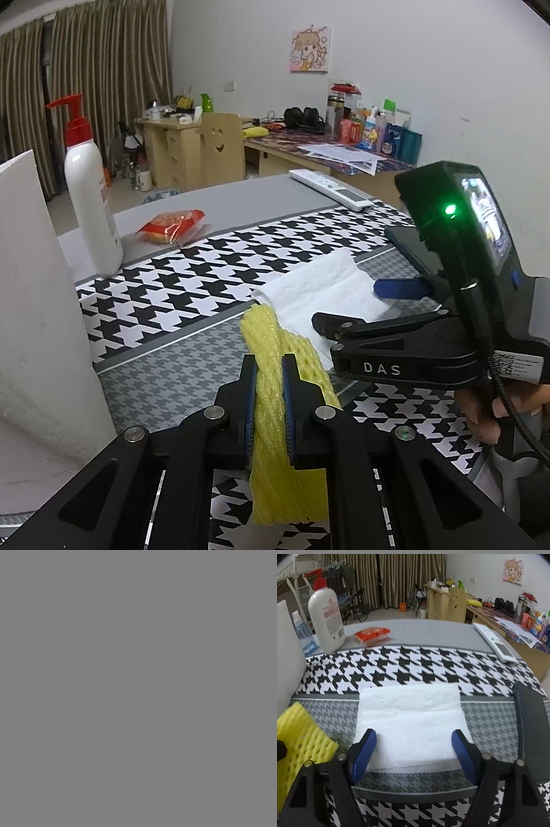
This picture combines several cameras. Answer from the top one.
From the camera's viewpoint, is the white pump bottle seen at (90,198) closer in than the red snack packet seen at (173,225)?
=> yes
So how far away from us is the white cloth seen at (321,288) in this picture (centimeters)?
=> 24.2 cm
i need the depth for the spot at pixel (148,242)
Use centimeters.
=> 29.6 cm
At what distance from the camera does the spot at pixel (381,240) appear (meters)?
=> 0.347 m
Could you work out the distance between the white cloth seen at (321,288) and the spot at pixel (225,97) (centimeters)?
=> 227.2 cm
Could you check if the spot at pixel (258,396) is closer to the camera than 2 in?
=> no
